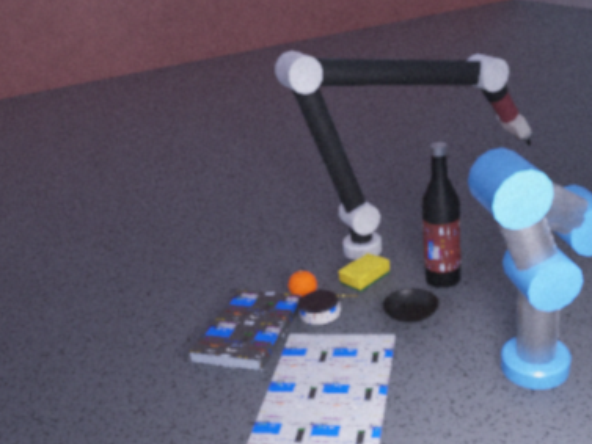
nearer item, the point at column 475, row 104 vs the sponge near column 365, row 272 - the sponge near column 365, row 272
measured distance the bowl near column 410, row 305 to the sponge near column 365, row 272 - 0.14 m
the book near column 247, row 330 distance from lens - 1.18 m
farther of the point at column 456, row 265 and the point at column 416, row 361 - the point at column 456, row 265
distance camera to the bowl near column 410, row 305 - 1.20 m
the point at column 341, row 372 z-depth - 1.06 m
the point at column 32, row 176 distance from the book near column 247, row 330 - 1.48 m
